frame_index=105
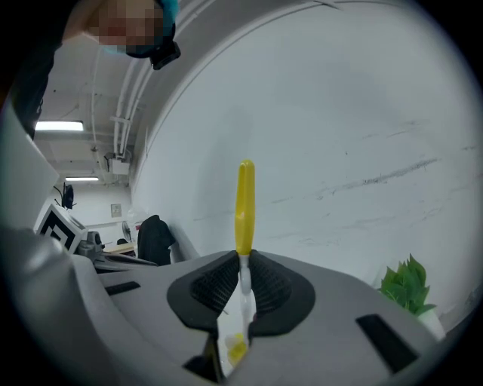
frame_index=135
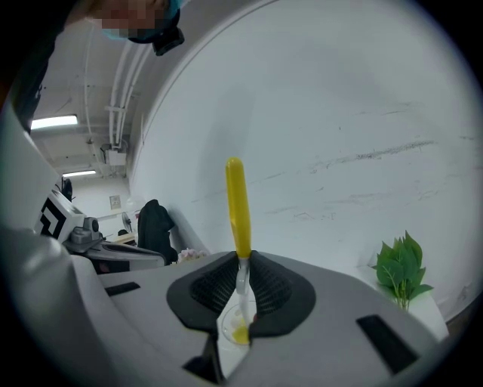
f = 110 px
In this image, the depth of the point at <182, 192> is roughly 69.9 centimetres.
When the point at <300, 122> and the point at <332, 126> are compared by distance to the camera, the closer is the point at <332, 126>.
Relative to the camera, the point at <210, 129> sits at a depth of 49.0 centimetres.
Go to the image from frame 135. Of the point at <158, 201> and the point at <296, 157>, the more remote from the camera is the point at <158, 201>.
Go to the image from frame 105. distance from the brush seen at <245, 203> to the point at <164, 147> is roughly 119.8 centimetres
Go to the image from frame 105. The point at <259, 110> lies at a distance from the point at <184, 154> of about 54.7 centimetres.
